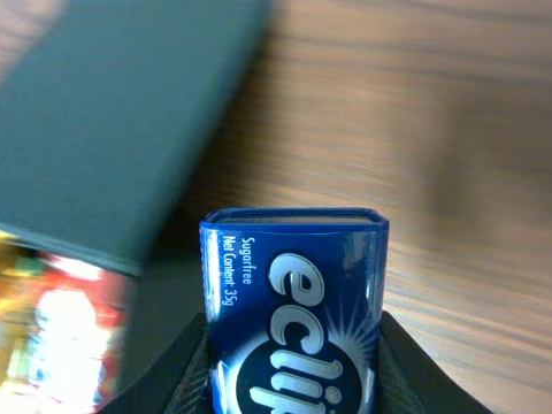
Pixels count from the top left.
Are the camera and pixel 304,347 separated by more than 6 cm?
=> yes
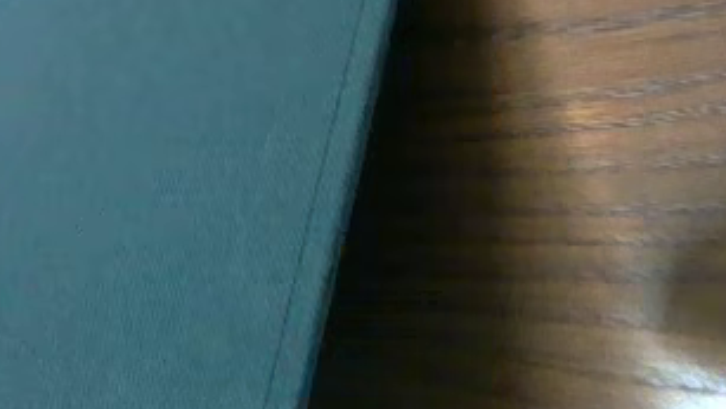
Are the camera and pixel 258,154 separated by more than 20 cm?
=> no
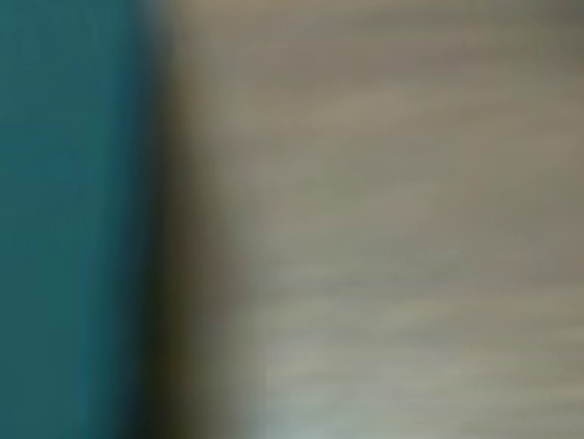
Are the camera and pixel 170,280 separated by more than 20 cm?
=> yes
